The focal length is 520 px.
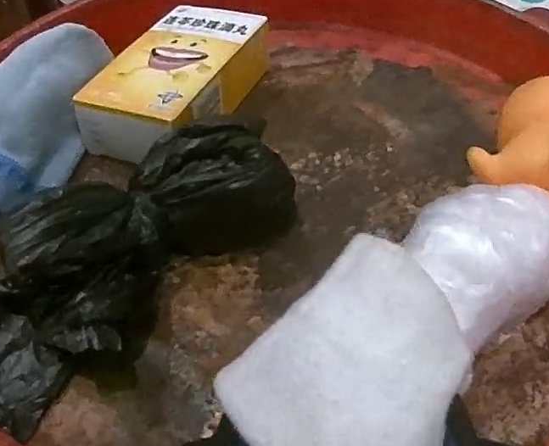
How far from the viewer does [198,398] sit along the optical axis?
145 mm

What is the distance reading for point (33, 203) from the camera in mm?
151

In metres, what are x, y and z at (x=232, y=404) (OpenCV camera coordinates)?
(-0.009, 0.035, 0.096)

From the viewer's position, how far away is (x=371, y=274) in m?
0.11

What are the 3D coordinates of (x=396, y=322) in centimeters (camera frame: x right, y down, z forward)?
(2.4, 2.0, 10.1)

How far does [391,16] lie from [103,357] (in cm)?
22.8

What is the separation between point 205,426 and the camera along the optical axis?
14.0 centimetres

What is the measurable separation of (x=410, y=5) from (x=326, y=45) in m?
0.05

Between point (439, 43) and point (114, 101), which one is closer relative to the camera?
point (114, 101)

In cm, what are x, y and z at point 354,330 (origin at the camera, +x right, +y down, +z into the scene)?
(1.6, 2.1, 10.0)

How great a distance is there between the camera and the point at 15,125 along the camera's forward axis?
182mm

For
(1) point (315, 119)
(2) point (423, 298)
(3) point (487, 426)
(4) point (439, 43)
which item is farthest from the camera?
(4) point (439, 43)

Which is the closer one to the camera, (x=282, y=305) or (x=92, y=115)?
(x=282, y=305)

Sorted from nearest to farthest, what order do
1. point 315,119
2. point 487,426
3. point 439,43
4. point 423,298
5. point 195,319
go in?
point 423,298
point 487,426
point 195,319
point 315,119
point 439,43

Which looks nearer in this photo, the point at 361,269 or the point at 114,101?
the point at 361,269

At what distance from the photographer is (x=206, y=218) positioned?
16.2cm

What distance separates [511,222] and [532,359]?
0.05 meters

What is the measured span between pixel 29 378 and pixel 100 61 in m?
0.14

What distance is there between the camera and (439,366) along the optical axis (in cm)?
9.7

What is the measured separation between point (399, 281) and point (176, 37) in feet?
0.55

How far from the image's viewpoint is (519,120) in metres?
0.17

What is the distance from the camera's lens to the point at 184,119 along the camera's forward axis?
0.19m

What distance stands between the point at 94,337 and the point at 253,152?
0.242 ft
